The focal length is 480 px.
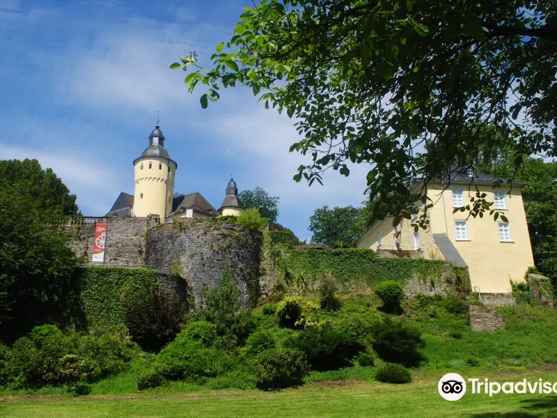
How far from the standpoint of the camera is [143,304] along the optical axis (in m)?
16.6

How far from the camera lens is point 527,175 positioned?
34.1 meters

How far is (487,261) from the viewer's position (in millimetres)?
26993

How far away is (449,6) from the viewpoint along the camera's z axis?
5.05 metres

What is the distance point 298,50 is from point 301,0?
754 millimetres

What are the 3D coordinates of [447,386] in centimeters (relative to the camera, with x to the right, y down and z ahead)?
(421, 444, 1183)

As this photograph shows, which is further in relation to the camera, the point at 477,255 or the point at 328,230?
the point at 328,230

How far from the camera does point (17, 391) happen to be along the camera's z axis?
1251cm

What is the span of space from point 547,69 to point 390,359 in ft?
38.2

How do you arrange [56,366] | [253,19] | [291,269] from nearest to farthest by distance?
1. [253,19]
2. [56,366]
3. [291,269]

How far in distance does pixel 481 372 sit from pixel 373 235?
21.4m

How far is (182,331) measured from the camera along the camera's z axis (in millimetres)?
15964

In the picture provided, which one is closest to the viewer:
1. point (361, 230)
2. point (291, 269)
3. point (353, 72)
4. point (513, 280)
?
point (353, 72)

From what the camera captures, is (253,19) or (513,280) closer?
(253,19)

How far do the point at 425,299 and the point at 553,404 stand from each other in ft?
43.5

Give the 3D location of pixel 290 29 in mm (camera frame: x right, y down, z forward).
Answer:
(173, -2544, 6749)

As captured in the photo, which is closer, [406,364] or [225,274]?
[406,364]

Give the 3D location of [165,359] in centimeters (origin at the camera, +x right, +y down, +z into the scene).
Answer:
(-337, 447, 1419)

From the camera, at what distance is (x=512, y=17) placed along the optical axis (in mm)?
7136

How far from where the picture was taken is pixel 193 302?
19.8 m

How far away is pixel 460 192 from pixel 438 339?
1289 cm

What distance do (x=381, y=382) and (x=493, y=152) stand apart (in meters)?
7.93

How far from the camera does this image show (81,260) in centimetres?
1876
